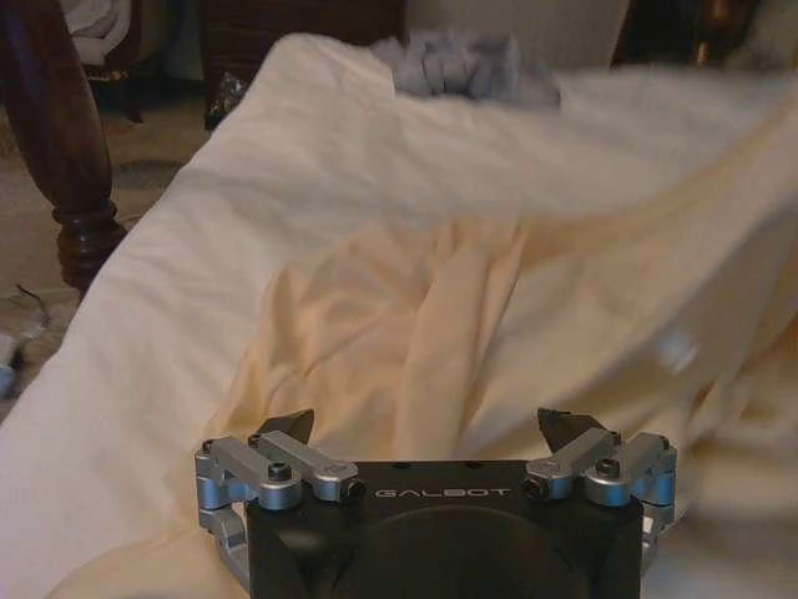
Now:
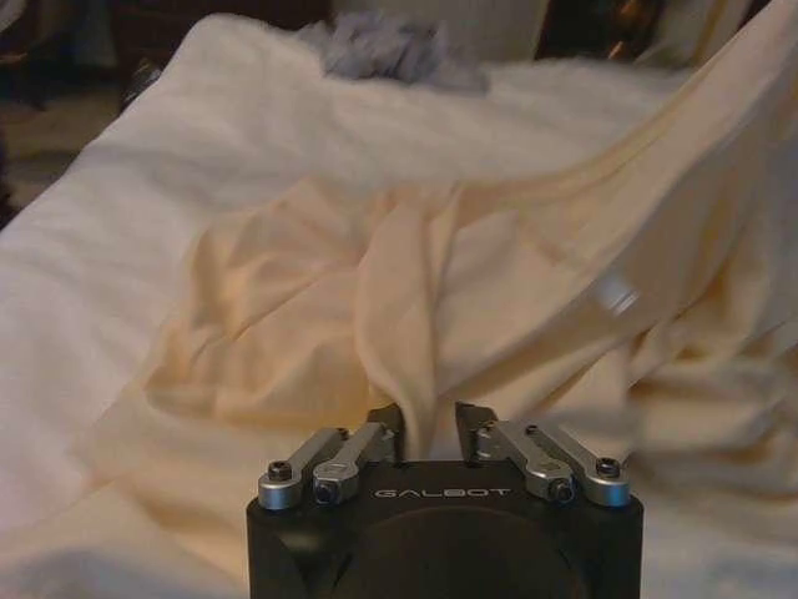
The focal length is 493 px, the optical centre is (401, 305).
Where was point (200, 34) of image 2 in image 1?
[280, 55]
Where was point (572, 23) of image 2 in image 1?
[655, 24]
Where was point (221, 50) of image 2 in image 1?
[300, 70]
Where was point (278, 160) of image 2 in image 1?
[351, 186]
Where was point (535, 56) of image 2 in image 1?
[613, 60]
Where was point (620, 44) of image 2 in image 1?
[703, 46]
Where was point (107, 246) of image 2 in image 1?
[197, 275]
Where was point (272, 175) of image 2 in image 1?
[345, 202]
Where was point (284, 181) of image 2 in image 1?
[356, 208]
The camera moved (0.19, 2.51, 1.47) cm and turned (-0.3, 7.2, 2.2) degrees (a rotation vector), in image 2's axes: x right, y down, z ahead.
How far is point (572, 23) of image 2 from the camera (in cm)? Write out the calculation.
In image 1: (655, 24)
Lens distortion: small
Without the rotation = (655, 24) rotated by (0.3, -7.2, -2.2) degrees = (571, 28)
Parallax in y = 28 − 23 = 5 px, too small to triangulate
Estimated depth ≈ 335.4 cm
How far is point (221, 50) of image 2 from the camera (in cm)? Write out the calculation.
In image 1: (300, 70)
Lens distortion: small
Without the rotation = (300, 70) rotated by (0.3, -7.2, -2.2) degrees = (224, 64)
Parallax in y = 64 − 50 = 14 px
Pixels from centre = 64 − 305 = -241 px
Depth = (focal length × move down − pixels from centre × move ahead) ÷ parallax = (493 × 2.51 − (-241) × 1.47) ÷ 14 = (1237.43 − (-354.27)) ÷ 14 = 1591.7 ÷ 14 = 113.7 cm
